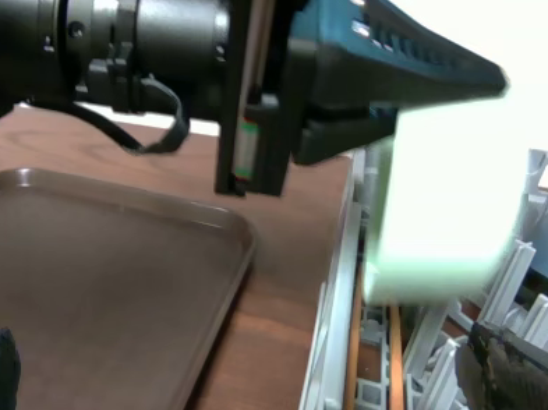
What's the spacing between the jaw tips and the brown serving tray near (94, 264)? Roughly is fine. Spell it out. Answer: Thirty-one centimetres
